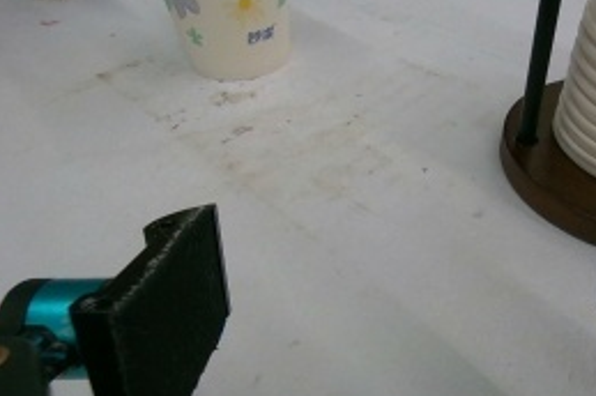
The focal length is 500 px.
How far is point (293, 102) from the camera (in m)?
0.235
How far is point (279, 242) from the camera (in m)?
0.171
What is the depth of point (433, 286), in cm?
15.7
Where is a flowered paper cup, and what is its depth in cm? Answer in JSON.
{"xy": [231, 17], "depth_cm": 22.5}
